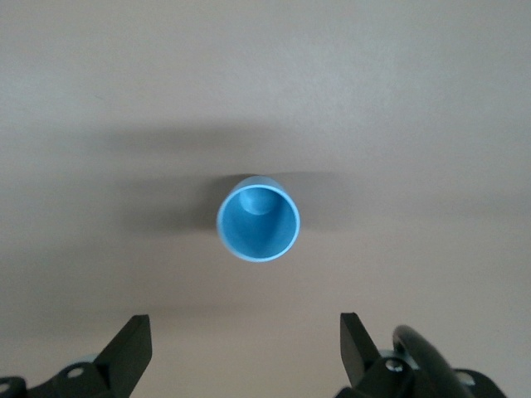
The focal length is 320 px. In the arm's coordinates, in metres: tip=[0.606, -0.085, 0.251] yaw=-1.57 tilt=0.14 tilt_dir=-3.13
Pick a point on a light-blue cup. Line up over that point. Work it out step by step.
Light-blue cup: pixel (259, 219)
Where the gripper would land: (256, 197)
Offset right in the picture ~ 0.003 m
Offset up in the picture ~ -0.027 m
Picture right, in the arm's axes = (cos(yaw), sin(yaw)) = (cos(-1.57), sin(-1.57)) = (0.001, -1.000)
Picture up, in the arm's axes = (-sin(yaw), cos(yaw)) = (1.000, 0.001)
Move = offset right * picture right + offset up * picture up = 0.003 * (0.001, -1.000) + (-0.027) * (1.000, 0.001) = (-0.027, -0.003) m
Goal = tip + move = (0.606, -0.085) + (-0.027, -0.003) = (0.579, -0.088) m
Length of the move = sqrt((-0.027)**2 + (-0.003)**2) = 0.027 m
Lined up already (within 0.02 m)? 0.027 >= 0.02, so no
